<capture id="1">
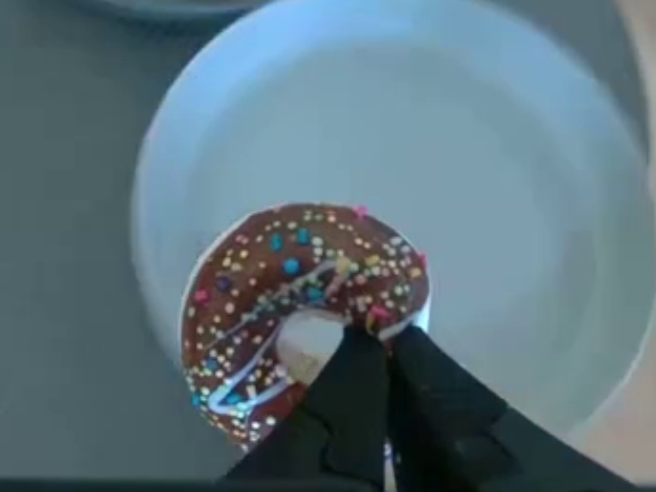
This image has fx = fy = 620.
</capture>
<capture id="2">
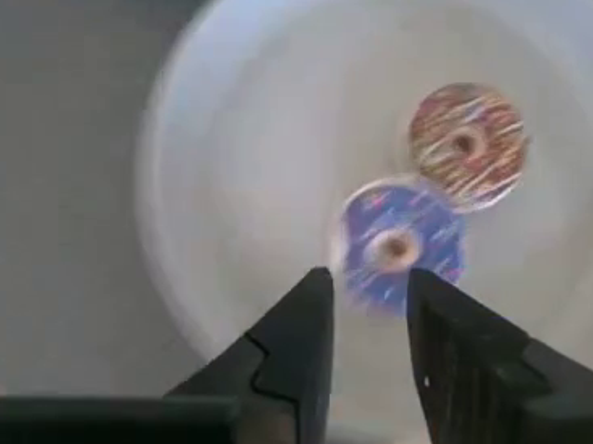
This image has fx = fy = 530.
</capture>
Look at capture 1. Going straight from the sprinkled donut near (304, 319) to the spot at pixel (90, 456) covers 0.131 m.
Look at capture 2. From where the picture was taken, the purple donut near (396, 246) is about 0.185 m away.
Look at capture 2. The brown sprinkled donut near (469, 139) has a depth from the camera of 0.194 m.
